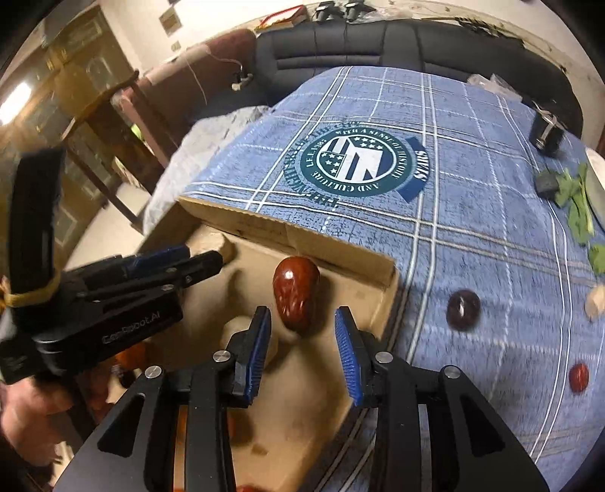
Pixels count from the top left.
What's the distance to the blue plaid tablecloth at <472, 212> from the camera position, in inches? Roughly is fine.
6 in

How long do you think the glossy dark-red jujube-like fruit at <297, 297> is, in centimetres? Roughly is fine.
5 cm

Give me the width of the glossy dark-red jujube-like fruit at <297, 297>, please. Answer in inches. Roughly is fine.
1 in

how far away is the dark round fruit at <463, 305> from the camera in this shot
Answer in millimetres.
111 mm

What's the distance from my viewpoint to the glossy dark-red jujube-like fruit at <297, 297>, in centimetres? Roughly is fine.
13 cm

